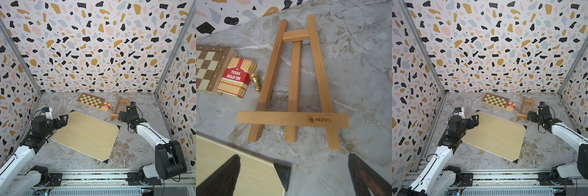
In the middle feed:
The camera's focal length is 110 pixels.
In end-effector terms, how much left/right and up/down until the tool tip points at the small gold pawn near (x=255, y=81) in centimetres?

Left by 9.4cm / up by 0.3cm

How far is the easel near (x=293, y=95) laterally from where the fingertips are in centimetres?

Left by 0.3cm

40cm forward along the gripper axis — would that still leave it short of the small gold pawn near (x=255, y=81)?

No

